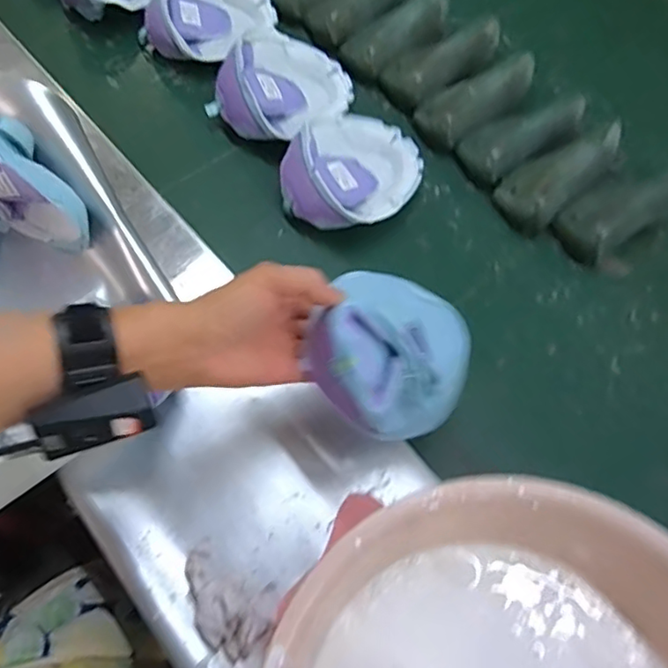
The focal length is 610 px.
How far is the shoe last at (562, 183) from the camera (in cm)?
67.6
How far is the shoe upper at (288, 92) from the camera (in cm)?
71.8
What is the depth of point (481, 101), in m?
0.696
